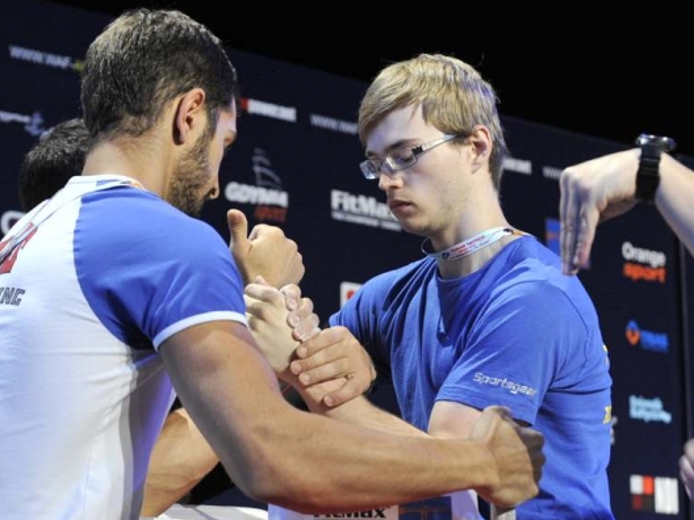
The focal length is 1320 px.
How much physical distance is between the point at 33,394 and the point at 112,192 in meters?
0.28

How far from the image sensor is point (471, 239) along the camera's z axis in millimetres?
2325

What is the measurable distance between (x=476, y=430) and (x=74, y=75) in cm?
333

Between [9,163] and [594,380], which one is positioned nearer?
[594,380]

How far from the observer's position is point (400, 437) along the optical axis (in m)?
1.61

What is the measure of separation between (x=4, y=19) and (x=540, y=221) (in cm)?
259

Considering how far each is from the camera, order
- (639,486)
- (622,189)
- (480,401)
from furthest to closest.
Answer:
(639,486)
(480,401)
(622,189)

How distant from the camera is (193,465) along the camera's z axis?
78.5 inches

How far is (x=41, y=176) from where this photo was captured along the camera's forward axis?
102 inches

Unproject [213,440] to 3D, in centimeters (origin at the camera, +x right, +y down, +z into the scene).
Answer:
(-15, 21, 152)

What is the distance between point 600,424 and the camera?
2.14 meters

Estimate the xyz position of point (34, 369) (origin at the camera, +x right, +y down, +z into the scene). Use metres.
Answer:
(-0.36, 0.13, 1.54)

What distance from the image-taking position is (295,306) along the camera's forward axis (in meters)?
1.99

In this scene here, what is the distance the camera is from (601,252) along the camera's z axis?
20.5 feet

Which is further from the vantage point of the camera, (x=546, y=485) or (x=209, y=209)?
(x=209, y=209)

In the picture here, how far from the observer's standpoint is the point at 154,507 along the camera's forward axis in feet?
6.42

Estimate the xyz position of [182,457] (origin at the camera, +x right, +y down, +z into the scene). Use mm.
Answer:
(-247, 296, 1989)

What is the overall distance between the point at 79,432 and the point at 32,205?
1.19 metres

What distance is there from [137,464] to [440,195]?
37.7 inches

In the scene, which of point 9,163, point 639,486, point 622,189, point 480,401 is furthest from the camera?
point 639,486

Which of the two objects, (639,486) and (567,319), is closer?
(567,319)

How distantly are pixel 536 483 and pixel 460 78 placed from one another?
976mm

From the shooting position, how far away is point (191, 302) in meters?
1.51
